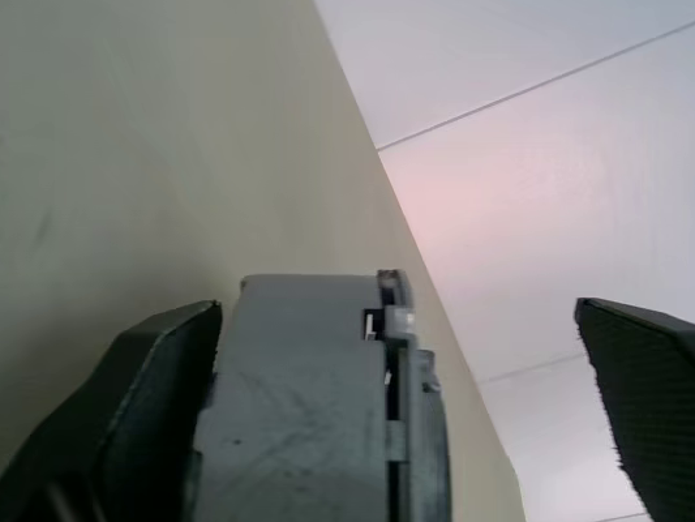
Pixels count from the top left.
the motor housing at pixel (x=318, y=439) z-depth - 6.9cm
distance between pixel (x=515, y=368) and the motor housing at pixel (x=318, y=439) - 72.9cm
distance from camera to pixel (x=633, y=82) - 55.6cm
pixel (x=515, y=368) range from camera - 74.2cm
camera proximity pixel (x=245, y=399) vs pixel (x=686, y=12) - pixel (x=245, y=399)
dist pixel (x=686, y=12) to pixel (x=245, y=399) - 63.3cm
